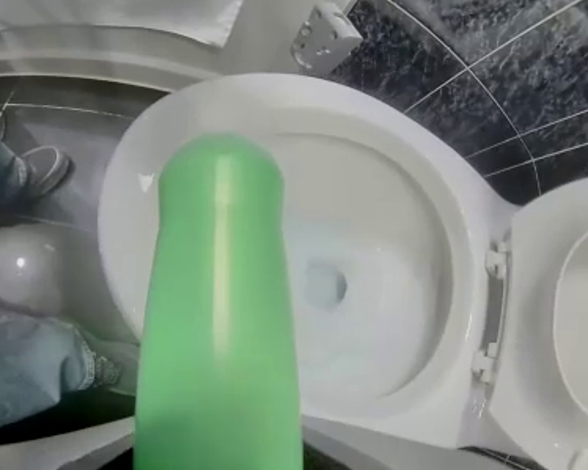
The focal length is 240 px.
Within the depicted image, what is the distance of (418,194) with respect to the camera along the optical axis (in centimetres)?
33.9

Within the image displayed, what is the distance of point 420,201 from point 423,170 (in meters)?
0.06

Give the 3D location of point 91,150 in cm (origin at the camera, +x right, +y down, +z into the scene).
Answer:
(-48.4, -24.5, 45.7)

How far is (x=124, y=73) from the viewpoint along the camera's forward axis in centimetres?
43.9

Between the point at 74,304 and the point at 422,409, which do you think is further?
the point at 74,304

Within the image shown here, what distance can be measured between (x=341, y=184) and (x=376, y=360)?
0.871 feet

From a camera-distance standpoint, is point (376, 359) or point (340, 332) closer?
point (376, 359)

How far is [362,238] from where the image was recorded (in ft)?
1.40

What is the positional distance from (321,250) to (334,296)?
0.293ft

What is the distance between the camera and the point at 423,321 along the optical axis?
0.34 m

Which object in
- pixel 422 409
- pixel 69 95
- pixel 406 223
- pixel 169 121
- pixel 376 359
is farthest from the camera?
pixel 69 95

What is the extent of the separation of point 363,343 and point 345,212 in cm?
21.2

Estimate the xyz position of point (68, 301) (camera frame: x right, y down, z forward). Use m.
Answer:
(-0.484, 0.126, 0.350)

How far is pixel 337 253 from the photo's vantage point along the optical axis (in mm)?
437

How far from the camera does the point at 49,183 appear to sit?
377 mm

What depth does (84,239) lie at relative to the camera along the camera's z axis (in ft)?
1.33

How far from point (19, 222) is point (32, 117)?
31.9cm

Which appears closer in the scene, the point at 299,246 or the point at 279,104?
the point at 279,104

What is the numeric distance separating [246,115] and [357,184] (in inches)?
7.68

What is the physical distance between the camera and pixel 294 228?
395mm

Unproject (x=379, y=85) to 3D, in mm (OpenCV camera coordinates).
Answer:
(191, -315, 490)

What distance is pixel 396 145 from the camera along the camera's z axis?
0.28 metres

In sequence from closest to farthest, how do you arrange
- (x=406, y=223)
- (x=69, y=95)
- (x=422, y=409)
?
(x=422, y=409) → (x=406, y=223) → (x=69, y=95)
